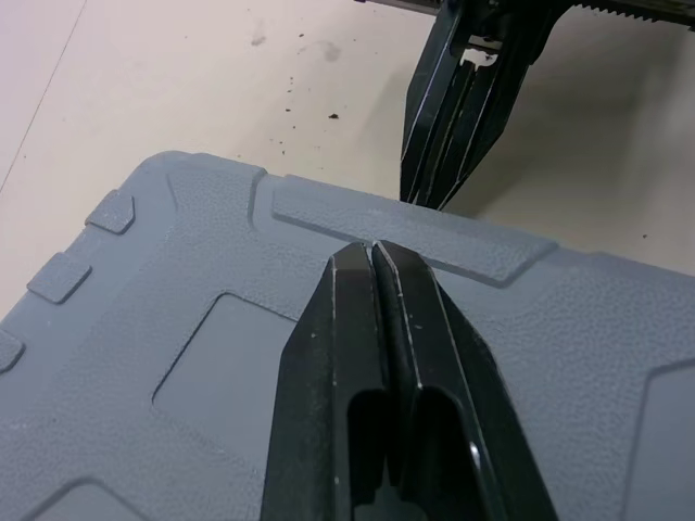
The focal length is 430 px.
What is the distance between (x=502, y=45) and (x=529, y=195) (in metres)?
0.046

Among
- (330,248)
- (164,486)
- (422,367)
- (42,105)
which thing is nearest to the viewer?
(422,367)

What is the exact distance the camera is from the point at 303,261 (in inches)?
4.29

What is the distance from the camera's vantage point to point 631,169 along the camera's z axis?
130mm

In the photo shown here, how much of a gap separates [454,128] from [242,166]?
6.5 cm

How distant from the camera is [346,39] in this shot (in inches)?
8.55

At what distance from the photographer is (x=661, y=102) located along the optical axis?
141 mm

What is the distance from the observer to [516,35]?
123 mm

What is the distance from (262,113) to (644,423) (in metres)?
0.186

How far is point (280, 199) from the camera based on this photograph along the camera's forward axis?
12.1 centimetres

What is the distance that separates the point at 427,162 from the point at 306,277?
52 mm

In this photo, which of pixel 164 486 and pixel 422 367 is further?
pixel 164 486

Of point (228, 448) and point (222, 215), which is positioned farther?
point (222, 215)

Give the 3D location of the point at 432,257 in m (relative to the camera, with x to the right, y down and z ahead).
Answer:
(0.021, 0.000, 0.104)

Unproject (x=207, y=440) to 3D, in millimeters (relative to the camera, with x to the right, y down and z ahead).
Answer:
(-29, 38, 88)

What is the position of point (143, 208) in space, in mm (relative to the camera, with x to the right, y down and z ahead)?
(-64, -16, 134)

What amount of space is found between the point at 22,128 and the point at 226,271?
23.4 cm

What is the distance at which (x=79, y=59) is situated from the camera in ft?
0.935

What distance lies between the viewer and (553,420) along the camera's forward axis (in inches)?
3.04

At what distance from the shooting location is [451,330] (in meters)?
0.070

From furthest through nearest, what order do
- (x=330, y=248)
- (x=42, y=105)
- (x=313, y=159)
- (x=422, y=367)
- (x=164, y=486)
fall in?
(x=42, y=105) → (x=313, y=159) → (x=330, y=248) → (x=164, y=486) → (x=422, y=367)

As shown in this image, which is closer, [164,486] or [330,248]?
[164,486]

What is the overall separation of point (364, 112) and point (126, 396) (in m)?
0.142
